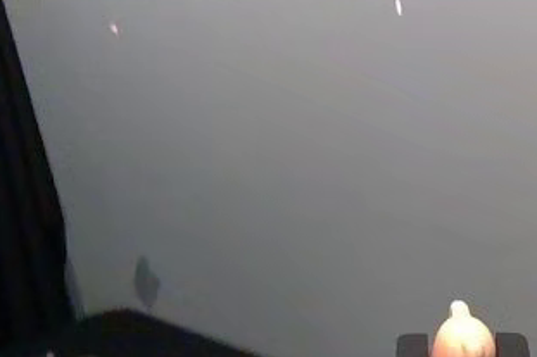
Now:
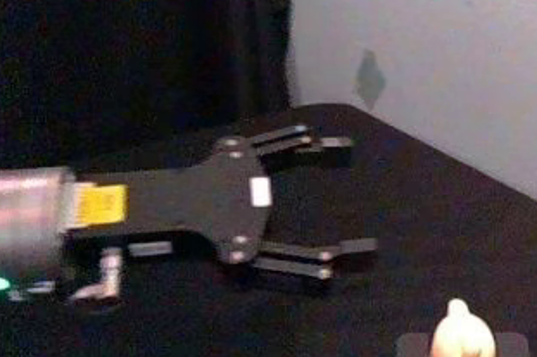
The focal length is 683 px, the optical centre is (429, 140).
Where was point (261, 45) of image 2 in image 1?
[36, 264]
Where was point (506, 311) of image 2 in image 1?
out of view
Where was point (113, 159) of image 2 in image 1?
out of view
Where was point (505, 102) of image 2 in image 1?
[260, 289]
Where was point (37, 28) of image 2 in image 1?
out of view
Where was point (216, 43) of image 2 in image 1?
out of view
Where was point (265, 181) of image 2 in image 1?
out of view
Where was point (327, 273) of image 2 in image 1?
out of view
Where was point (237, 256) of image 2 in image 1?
out of view
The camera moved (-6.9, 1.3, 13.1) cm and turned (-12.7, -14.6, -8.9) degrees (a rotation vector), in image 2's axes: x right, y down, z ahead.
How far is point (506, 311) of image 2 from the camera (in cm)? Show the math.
In image 1: out of view, so can't triangulate
Estimated depth ≈ 46.6 cm
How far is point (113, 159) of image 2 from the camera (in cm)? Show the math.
In image 1: out of view, so can't triangulate
Estimated depth ≈ 75.0 cm
